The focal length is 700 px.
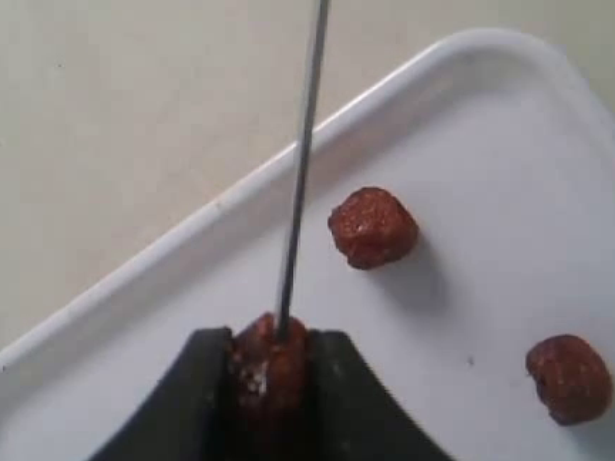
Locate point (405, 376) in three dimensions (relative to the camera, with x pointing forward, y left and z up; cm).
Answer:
(23.7, -3.2, -4.8)

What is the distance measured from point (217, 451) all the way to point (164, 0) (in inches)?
7.60

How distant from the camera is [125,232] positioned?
255 millimetres

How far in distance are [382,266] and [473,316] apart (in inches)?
1.29

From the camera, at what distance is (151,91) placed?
0.25 m

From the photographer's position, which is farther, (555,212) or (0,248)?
(0,248)

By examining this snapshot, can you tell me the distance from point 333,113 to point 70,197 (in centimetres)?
10.4

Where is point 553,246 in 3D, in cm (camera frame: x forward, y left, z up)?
(22.6, -7.6, -0.5)

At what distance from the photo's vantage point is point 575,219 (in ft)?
0.73

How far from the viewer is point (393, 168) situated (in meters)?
0.23

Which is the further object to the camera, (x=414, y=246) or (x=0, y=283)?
(x=0, y=283)

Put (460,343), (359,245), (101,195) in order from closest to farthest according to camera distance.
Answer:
(359,245)
(460,343)
(101,195)

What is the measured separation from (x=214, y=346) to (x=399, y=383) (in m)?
0.14

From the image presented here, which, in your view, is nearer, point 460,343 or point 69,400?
point 460,343

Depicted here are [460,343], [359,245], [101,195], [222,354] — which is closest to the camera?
[222,354]

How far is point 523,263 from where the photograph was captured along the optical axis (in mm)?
228

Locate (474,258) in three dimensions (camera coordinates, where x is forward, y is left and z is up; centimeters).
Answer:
(23.0, -5.4, -0.9)

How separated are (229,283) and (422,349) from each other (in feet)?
0.23

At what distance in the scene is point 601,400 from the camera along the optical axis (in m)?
0.21

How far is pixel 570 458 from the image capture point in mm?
229

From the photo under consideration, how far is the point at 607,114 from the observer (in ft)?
0.70

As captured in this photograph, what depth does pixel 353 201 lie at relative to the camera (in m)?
0.22

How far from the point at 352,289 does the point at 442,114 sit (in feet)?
0.21
